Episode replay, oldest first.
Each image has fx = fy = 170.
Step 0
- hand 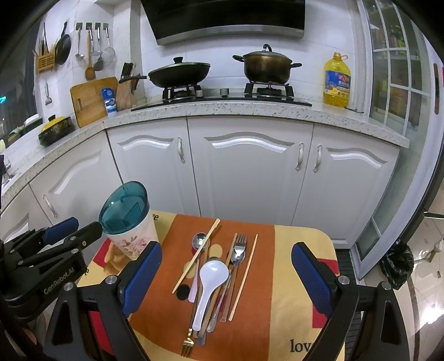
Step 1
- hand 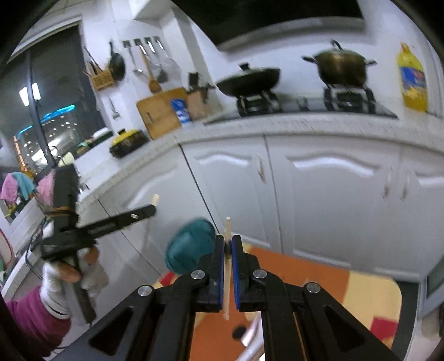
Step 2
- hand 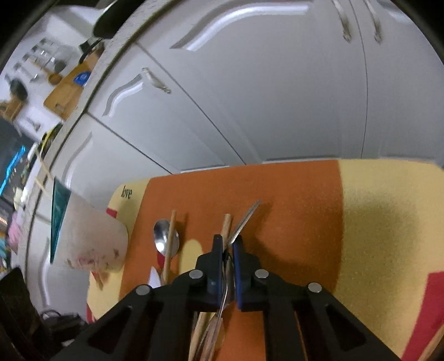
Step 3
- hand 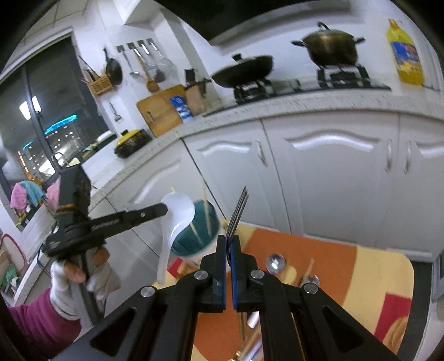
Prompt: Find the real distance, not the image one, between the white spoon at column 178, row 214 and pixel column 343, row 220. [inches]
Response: 25.1

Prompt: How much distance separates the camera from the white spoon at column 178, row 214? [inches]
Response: 9.5

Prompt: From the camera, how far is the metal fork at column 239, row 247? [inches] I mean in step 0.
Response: 13.9

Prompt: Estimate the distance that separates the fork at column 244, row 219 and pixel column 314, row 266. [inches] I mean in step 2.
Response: 2.6

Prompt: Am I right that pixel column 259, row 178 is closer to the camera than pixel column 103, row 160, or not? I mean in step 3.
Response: Yep

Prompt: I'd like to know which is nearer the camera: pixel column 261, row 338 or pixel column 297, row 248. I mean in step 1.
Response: pixel column 261, row 338

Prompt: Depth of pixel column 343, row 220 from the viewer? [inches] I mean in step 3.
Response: 22.1

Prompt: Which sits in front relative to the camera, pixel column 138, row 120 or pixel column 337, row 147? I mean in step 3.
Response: pixel column 337, row 147

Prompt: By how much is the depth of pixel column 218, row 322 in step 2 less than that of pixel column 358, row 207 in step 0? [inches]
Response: 20.3

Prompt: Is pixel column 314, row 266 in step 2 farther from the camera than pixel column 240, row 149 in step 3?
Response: Nope

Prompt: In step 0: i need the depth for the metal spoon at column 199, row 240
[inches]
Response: 14.4

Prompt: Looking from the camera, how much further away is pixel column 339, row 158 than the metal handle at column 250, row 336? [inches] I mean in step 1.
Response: 6.5

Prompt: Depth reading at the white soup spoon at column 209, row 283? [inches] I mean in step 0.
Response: 11.2

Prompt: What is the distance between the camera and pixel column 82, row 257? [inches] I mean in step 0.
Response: 3.7

